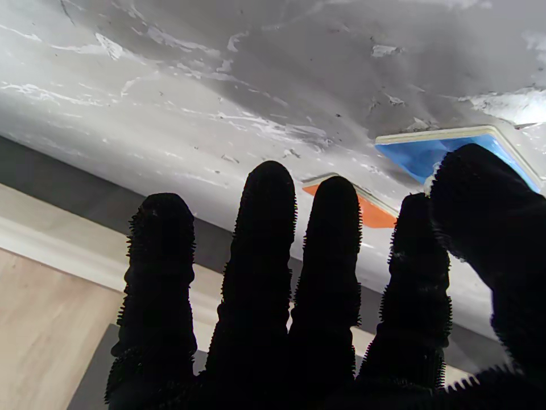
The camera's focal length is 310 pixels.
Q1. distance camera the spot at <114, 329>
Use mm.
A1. Approximately 385 mm.

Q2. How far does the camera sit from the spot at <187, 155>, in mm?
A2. Approximately 195 mm.

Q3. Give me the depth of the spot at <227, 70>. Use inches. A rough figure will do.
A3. Approximately 4 in.

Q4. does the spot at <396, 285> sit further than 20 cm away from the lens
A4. No.

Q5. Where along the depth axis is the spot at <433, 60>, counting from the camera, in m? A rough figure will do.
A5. Approximately 0.07 m.

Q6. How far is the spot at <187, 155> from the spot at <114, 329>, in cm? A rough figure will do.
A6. Approximately 29 cm.

